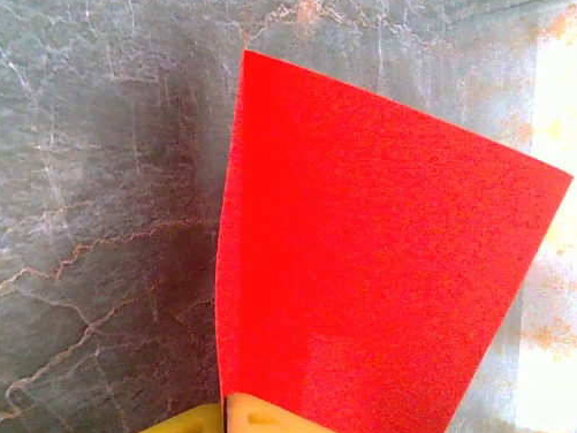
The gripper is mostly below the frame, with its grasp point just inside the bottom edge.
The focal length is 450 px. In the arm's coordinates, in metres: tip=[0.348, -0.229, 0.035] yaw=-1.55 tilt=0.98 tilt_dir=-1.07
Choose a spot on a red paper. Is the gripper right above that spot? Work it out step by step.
Red paper: at (384, 229)
Going straight down, the gripper lands at: (162, 398)
Gap right in the picture ≈ 0.040 m
Gap up in the picture ≈ 0.039 m
Picture right, in the arm's axes = (cos(yaw), sin(yaw)) = (cos(-1.55), sin(-1.55)) = (0.021, -1.000)
Picture up, in the arm's axes = (-sin(yaw), cos(yaw)) = (1.000, 0.021)
Move = gap right × picture right + gap up × picture up = 0.040 × (0.021, -1.000) + 0.039 × (1.000, 0.021) = (0.040, -0.039) m
Target = tip + move = (0.348, -0.229) + (0.040, -0.039) = (0.388, -0.268) m
Distance to move = √(0.040² + (-0.039)²) = 0.056 m
Lined up (within 0.02 m)? 0.056 ≥ 0.02, so no
